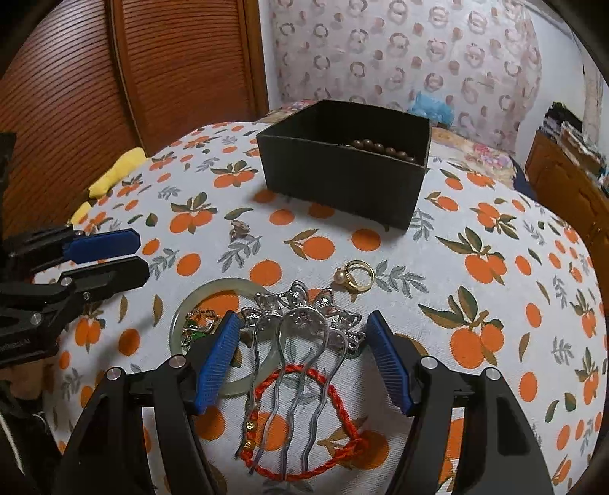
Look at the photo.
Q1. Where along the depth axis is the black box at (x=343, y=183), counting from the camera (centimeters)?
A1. ~16.2 centimetres.

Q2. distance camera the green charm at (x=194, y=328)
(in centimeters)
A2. ~12.8 centimetres.

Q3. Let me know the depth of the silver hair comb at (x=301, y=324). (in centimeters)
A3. ~12.2 centimetres.

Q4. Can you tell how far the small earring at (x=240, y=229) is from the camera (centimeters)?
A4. ~17.9 centimetres.

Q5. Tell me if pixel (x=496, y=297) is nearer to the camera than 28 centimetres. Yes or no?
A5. Yes.

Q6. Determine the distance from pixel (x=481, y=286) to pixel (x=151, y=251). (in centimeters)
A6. ~26.3 centimetres.

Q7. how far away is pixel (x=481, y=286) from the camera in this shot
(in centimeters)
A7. ~13.0 centimetres.

